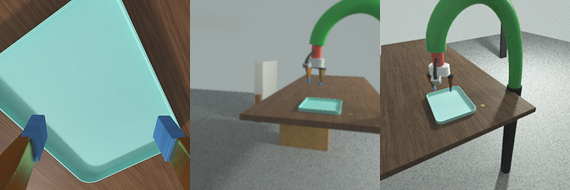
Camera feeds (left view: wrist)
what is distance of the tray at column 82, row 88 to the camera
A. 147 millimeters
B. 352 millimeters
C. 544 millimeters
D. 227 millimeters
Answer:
D. 227 millimeters
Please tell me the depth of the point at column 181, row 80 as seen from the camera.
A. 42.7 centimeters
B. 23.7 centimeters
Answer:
B. 23.7 centimeters
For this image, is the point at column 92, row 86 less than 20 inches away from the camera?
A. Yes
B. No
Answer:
A. Yes
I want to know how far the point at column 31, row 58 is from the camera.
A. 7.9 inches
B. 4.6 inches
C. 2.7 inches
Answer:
A. 7.9 inches
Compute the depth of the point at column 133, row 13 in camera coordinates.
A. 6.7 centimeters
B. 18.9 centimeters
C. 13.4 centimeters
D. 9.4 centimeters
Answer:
B. 18.9 centimeters
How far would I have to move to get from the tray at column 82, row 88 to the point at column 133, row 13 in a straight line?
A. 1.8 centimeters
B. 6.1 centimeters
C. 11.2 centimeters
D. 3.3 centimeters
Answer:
C. 11.2 centimeters
